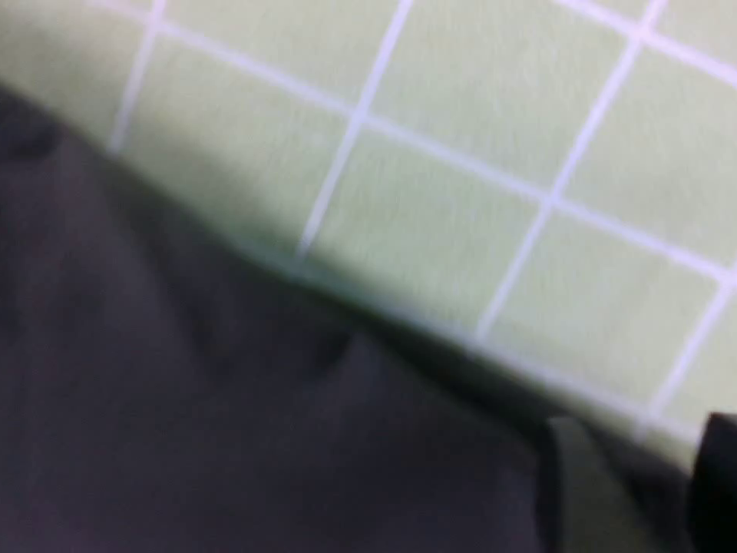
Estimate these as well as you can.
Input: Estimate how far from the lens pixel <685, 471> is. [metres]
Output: 0.175 m.
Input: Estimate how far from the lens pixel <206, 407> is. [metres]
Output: 0.182 m.
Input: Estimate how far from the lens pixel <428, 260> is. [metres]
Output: 0.167 m.
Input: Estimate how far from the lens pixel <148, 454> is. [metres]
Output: 0.187 m.
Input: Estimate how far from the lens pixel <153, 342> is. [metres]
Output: 0.178 m.
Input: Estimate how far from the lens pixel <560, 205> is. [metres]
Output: 0.161 m.
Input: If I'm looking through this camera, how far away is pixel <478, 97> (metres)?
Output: 0.155 m.
